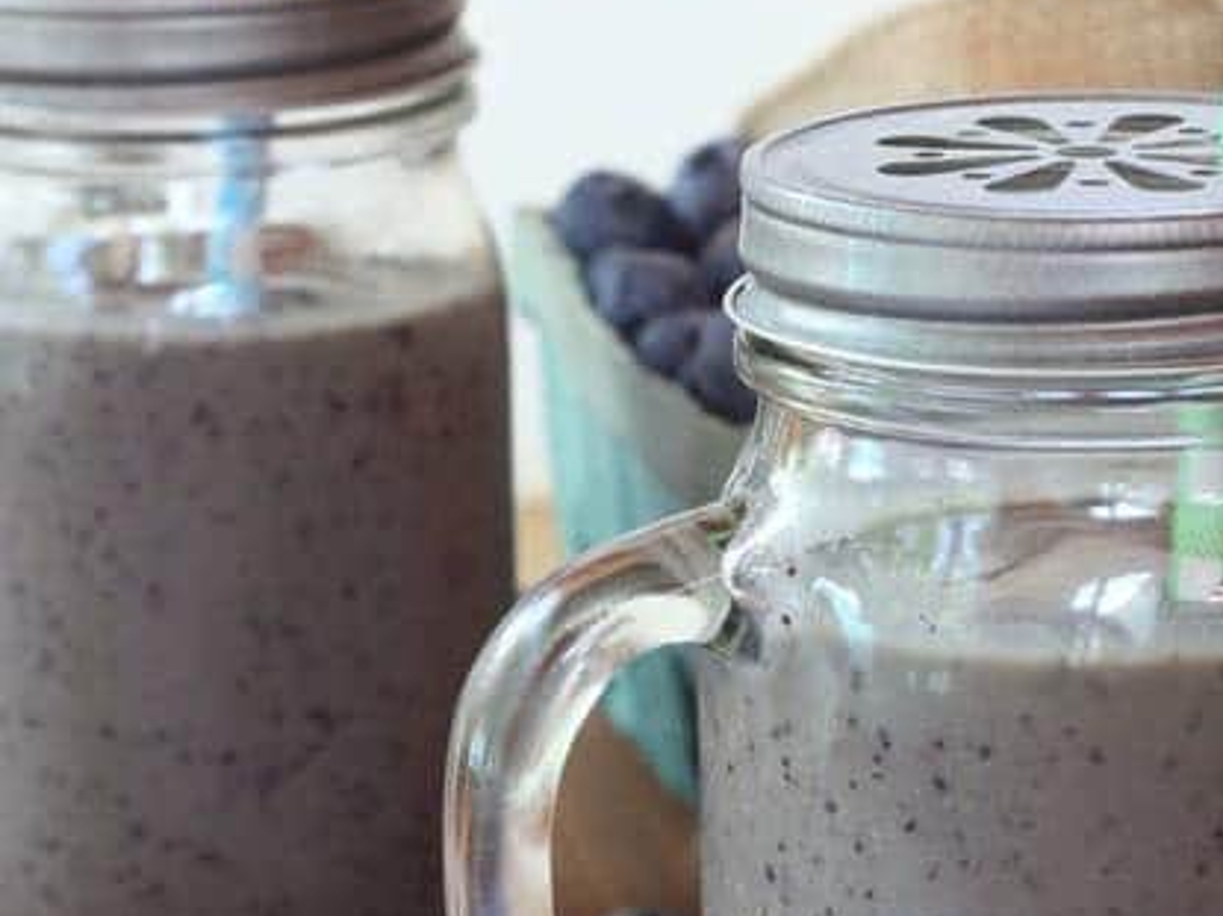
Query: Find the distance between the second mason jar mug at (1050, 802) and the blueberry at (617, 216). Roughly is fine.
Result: 0.26 m.
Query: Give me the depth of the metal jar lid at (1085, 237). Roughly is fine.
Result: 0.54 m.
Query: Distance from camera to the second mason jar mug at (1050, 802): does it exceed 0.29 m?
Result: Yes.
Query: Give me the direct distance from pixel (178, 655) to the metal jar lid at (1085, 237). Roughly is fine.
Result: 0.19 m.
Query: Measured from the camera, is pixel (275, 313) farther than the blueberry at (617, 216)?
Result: No.
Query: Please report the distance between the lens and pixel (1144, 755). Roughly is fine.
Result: 0.56 m.
